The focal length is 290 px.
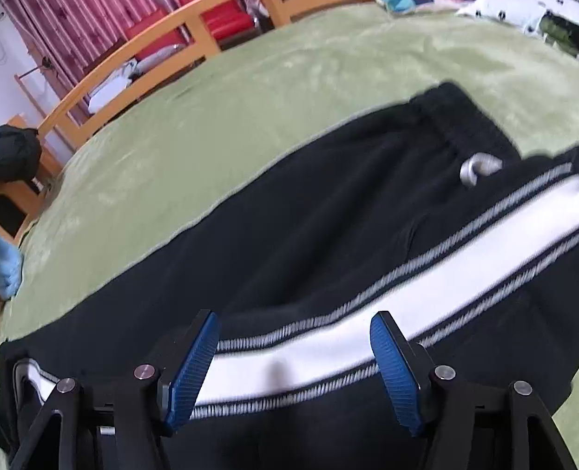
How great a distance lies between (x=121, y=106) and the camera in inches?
35.46

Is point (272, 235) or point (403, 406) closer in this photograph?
point (403, 406)

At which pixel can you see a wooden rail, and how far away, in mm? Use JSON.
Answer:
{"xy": [195, 22], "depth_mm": 753}

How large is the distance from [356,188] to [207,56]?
94.8 centimetres

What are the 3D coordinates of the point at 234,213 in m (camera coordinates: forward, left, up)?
(0.263, 0.051, 0.020)

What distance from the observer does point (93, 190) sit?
0.610 meters

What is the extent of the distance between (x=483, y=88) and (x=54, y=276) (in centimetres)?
83.2

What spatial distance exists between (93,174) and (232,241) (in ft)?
2.363

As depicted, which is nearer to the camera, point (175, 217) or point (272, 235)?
point (272, 235)

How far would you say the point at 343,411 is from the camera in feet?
0.413

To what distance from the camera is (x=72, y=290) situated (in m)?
0.380

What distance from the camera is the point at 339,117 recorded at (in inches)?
14.33

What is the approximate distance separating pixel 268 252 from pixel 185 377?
16.1 centimetres

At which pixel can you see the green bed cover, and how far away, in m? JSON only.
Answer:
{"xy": [242, 111], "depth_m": 0.495}

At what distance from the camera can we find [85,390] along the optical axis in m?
0.063

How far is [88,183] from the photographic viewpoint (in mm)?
666

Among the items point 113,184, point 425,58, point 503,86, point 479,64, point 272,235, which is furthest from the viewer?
point 113,184

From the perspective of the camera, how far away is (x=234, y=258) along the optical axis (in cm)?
24.0

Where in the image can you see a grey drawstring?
[477, 170]

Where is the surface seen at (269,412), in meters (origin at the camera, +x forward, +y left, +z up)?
(0.136, 0.012, -0.097)
